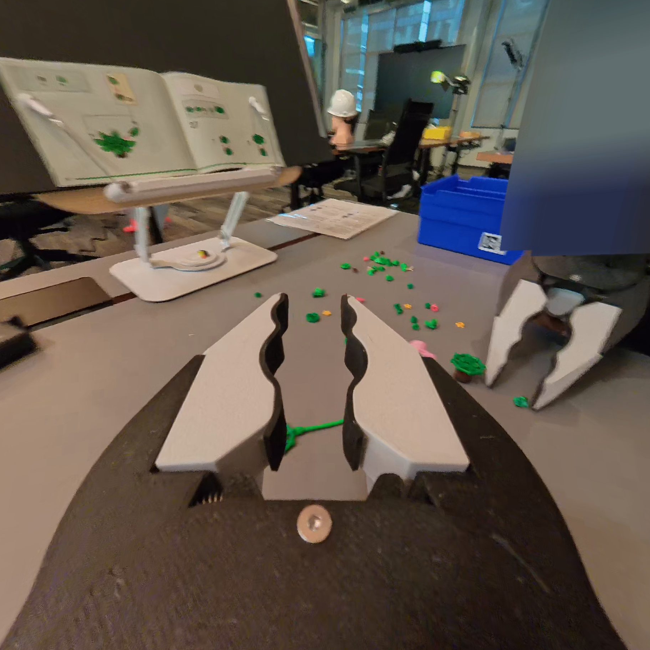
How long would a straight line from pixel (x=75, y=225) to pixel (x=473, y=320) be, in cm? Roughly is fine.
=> about 364 cm
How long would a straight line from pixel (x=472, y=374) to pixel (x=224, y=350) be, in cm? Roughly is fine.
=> about 24 cm
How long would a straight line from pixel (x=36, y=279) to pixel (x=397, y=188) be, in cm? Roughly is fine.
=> about 242 cm
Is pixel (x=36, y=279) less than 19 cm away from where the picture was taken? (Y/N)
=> N
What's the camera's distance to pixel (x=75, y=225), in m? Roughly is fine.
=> about 2.74 m
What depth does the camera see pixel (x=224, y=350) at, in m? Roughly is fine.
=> about 0.10 m
